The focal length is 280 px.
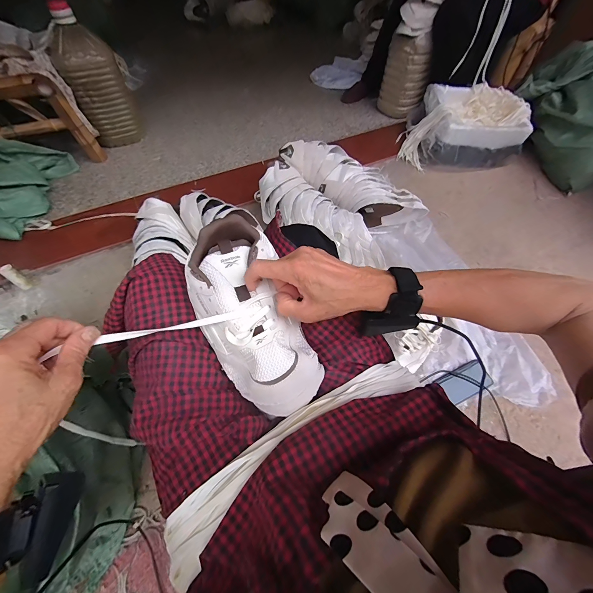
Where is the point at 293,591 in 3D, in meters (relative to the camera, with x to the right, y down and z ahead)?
(-0.002, 0.182, 0.175)

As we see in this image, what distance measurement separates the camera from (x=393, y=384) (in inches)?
14.70

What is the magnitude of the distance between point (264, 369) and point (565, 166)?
4.642ft

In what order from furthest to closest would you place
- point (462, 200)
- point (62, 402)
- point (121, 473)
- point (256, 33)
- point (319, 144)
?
point (256, 33)
point (462, 200)
point (319, 144)
point (121, 473)
point (62, 402)

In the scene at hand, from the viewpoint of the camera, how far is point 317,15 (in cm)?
178.4

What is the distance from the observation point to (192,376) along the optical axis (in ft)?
1.13

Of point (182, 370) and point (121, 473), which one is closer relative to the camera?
point (182, 370)

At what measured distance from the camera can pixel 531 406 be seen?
29.10 inches

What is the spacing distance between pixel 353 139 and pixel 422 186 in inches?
14.39

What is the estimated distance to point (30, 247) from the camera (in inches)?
34.44

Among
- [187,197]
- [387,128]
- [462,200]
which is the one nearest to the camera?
[187,197]

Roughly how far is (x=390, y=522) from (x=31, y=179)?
1335 mm

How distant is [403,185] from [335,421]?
1.05 meters

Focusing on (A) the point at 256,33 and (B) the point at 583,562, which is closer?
(B) the point at 583,562

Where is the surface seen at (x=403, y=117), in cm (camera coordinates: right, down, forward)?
(47.3, -79.4, 125.7)

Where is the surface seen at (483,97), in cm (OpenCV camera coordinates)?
(71.9, -76.6, 109.3)

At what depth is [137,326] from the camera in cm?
35.1

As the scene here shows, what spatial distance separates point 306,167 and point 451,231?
0.55m

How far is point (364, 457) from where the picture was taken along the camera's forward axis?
270 mm

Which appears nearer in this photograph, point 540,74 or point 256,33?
point 540,74

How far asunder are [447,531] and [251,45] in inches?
114.34

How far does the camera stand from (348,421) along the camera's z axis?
0.981 feet

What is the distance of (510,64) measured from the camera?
1.11m
